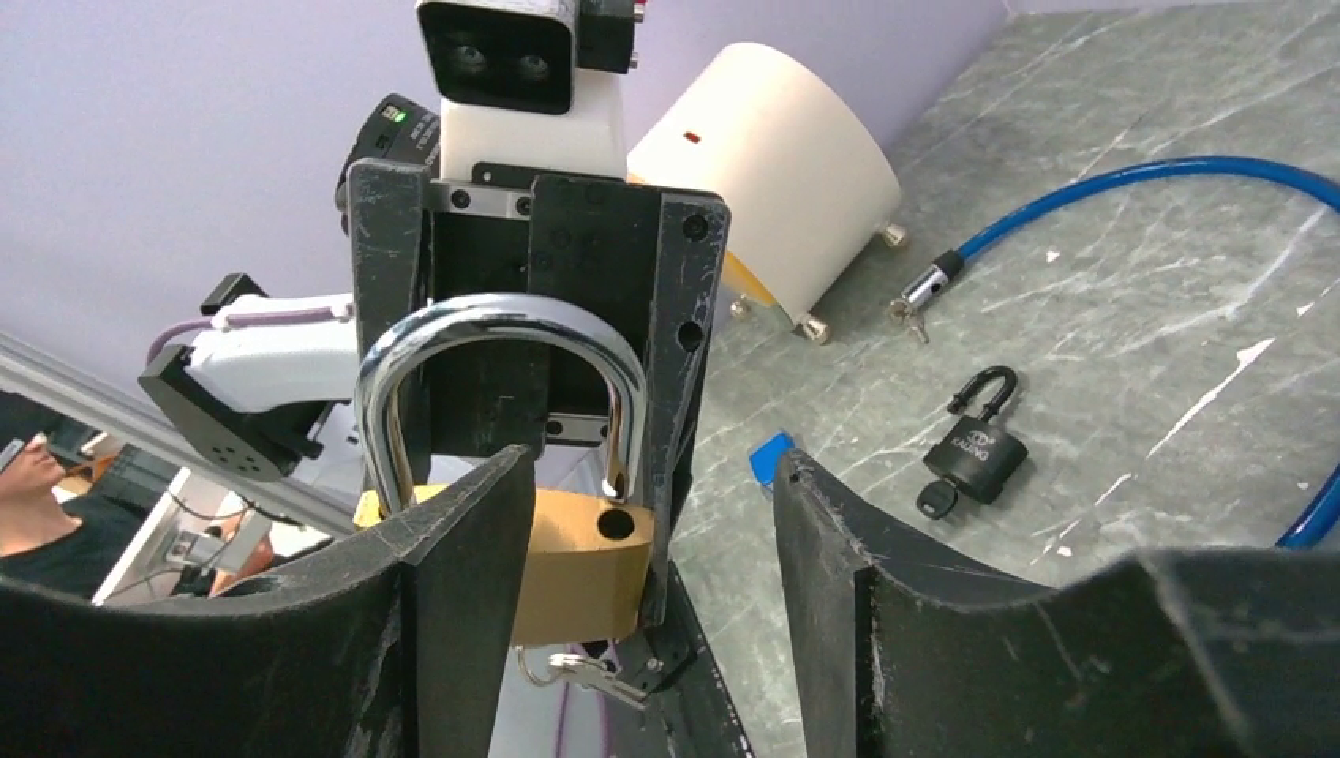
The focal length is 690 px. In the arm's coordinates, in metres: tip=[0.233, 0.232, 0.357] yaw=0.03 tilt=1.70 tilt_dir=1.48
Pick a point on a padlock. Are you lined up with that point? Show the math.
Padlock: pixel (577, 553)
Going straight down, the gripper lands: below the image
Error right in the image: about -0.024 m
Error up in the image: about -0.011 m, after correcting for the viewing angle (in raw pixels, the point is above the landing spot)
Image right, in the arm's axes = (cos(yaw), sin(yaw)) = (cos(0.03), sin(0.03)) = (1.000, 0.030)
Image up, in the arm's axes = (-sin(yaw), cos(yaw)) = (-0.030, 1.000)
Move = error right * image right + error up * image up = -0.024 * (1.000, 0.030) + (-0.011) * (-0.030, 1.000) = (-0.024, -0.012) m
Goal = tip + move = (0.233, 0.232) + (-0.024, -0.012) = (0.209, 0.220) m
Distance to move = sqrt((-0.024)^2 + (-0.012)^2) = 0.027 m
Lined up (within 0.02 m)? 0.027 >= 0.02, so no
